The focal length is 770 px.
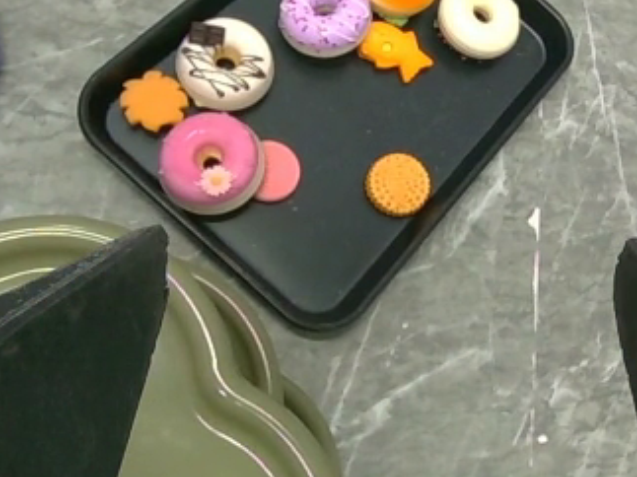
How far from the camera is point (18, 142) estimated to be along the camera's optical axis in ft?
1.754

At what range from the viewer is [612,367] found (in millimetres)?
574

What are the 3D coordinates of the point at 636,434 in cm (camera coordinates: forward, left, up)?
(56.6, -23.7, -14.7)

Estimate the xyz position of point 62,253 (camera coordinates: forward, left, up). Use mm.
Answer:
(269, 84, -4)

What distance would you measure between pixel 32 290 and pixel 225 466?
159 millimetres

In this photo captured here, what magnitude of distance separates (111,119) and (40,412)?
0.461 meters

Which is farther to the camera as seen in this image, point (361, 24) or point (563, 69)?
point (563, 69)

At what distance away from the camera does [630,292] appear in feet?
0.436

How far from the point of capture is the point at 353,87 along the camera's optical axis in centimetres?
59.0

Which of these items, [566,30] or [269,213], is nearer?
[269,213]

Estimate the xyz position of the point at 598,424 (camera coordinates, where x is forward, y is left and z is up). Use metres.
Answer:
(0.563, -0.207, -0.138)

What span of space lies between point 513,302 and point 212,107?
26.2 cm

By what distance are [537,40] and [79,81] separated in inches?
14.37

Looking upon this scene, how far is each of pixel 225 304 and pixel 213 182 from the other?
14.8 cm

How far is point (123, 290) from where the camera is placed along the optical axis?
135 mm

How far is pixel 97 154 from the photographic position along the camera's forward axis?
543mm

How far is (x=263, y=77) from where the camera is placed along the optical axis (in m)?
0.551

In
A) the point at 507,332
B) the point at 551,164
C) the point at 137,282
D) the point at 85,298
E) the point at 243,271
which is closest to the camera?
the point at 85,298

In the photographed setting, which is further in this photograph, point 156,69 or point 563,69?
point 563,69

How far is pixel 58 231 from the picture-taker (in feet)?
0.873

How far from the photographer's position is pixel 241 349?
0.380 metres

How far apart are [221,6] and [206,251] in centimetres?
18.6

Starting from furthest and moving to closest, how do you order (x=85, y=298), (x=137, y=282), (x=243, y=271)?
(x=243, y=271) > (x=137, y=282) > (x=85, y=298)
